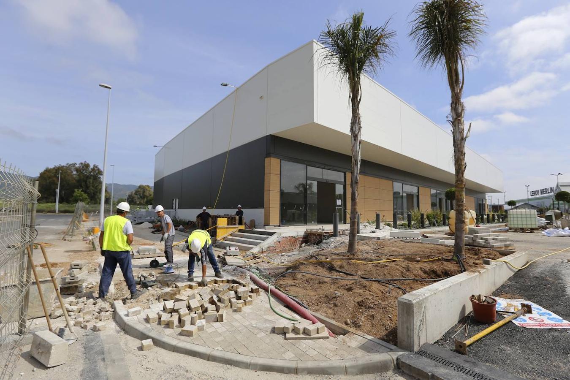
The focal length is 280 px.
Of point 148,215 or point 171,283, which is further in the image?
point 148,215

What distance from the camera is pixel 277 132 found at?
1478cm

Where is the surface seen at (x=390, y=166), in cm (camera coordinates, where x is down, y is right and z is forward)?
(-210, 929, 2433)

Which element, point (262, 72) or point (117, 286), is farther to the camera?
point (262, 72)

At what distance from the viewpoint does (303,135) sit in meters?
15.3

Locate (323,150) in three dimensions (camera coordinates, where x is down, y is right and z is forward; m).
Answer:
(-2.57, 2.54, 18.12)

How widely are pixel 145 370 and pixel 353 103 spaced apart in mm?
7348

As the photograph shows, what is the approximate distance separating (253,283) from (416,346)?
12.9 feet

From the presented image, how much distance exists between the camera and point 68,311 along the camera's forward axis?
4598 millimetres

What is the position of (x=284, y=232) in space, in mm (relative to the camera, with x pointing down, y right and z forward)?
(1884, -28, 12250)

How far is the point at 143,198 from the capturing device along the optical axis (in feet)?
261

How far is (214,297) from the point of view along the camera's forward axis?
5016mm

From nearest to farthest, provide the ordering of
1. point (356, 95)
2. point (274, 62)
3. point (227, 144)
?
point (356, 95) < point (274, 62) < point (227, 144)

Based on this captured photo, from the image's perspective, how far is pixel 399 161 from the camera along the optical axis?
72.9ft

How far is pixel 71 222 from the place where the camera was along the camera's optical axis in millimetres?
16188

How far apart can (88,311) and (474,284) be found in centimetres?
661

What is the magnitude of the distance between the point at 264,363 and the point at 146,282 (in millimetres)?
3966

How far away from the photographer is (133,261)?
28.9 feet

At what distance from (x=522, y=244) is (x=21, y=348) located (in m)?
15.6

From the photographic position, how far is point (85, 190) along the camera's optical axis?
65.0m

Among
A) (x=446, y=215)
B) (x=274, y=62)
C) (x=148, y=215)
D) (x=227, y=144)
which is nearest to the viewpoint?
(x=274, y=62)

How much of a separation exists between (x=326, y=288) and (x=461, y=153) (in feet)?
14.3

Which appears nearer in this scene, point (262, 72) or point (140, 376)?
point (140, 376)
